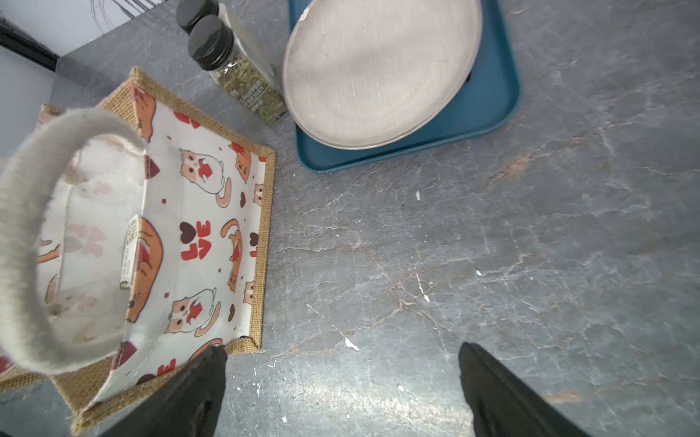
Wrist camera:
Measured sideways from the fingers, the position of the canvas bag near <151, 239> is 12.2 centimeters left.
The blue tray near <482, 106> is at a depth of 22.6 centimeters.
The remaining forward travel before the fingers are even with the canvas bag near <151, 239> is 6.9 centimeters.
In the eye-in-hand camera, the up/down gap between the gripper's aim and the canvas bag near <151, 239> is 0.7 centimeters up.
The blue tray near <482, 106> is positioned to the gripper's right.
